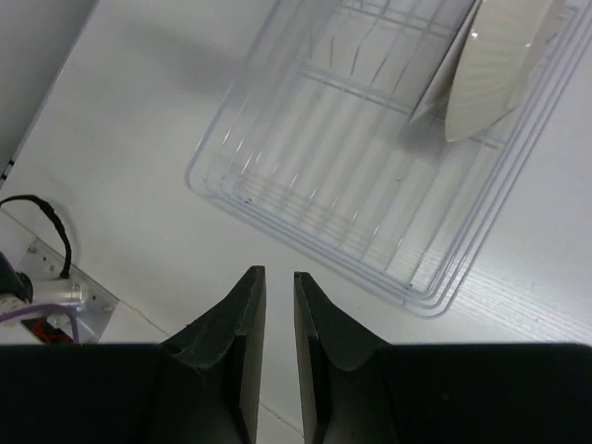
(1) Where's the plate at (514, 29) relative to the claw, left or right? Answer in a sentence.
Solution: To grasp the plate at (514, 29), the jaws have to slide right.
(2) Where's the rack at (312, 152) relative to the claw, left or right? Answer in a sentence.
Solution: To grasp the rack at (312, 152), the jaws have to slide right.
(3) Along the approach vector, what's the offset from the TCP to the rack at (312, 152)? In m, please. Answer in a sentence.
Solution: Projected onto the approach axis, the distance from the fingertips to the rack at (312, 152) comes to 0.323 m.
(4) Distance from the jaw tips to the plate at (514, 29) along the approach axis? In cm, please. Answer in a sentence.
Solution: Along where the gripper points, the separation between its tips and the plate at (514, 29) is 20.8 cm.
